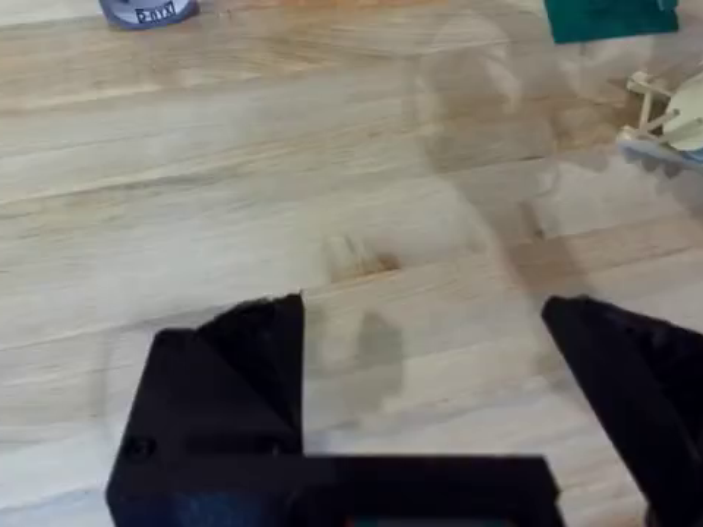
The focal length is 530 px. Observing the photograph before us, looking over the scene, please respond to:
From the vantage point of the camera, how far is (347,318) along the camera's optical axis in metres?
0.536

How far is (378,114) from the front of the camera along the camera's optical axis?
578 mm

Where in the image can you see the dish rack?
(652, 117)

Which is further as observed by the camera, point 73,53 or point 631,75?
point 631,75

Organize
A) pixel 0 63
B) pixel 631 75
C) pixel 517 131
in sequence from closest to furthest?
1. pixel 0 63
2. pixel 517 131
3. pixel 631 75

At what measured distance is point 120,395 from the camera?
0.480m

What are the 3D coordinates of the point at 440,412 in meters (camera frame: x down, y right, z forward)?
(0.149, 0.088, 0.542)

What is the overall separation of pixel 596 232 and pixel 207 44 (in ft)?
1.523

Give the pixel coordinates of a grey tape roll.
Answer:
[150,13]

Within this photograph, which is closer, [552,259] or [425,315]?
[425,315]

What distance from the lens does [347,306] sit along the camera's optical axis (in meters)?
0.538

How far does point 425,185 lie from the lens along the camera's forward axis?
57.6cm

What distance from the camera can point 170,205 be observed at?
0.517 meters

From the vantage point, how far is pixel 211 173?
530 millimetres

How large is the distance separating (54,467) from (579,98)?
2.180 ft

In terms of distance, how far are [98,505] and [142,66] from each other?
16.83 inches

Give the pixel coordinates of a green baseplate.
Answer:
(611,19)

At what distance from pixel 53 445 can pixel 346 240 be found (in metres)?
0.336

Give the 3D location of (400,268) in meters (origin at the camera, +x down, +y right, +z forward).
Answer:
(0.005, 0.050, 0.556)

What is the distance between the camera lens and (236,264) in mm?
521
